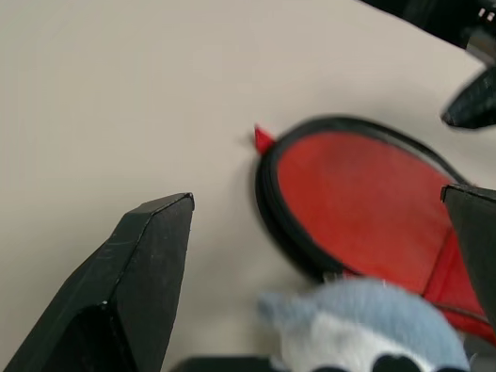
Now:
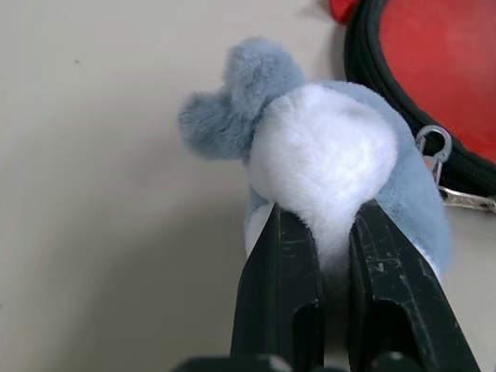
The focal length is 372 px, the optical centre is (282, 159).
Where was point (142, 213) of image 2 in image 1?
[86, 216]
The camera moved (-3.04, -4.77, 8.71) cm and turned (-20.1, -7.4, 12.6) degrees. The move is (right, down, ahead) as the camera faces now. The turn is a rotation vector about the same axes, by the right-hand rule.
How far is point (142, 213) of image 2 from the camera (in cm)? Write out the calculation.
Match in image 1: (86, 216)
Lens distortion: small
Corrected for the turn = (86, 216) rotated by (20.1, 7.4, -12.6) degrees = (147, 120)
Shift in y = 120 - 213 = -93 px
Pixels from centre = 120 - 159 = -39 px
Depth = (focal length * move down - pixels from centre * move ahead) / shift = (372 * (-4.77) - (-39) * 8.71) / (-93) = (-1774.44 - (-339.69)) / (-93) = -1434.75 / (-93) = 15.4 cm
